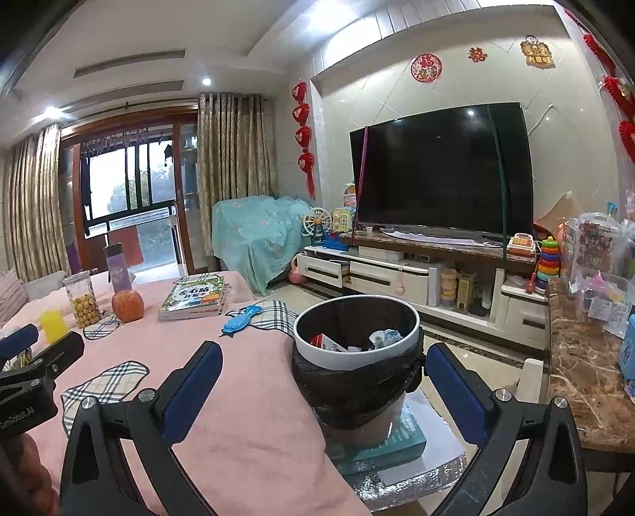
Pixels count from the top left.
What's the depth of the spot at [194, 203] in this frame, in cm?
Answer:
252.0 centimeters or so.
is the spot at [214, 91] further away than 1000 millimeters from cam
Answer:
yes
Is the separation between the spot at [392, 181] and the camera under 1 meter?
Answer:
no
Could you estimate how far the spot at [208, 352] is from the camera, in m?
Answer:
Close to 0.096 meters.
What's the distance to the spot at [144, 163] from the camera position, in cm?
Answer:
The depth is 292.8 centimeters.
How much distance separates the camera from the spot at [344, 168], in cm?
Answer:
Estimated at 198.5 centimeters.
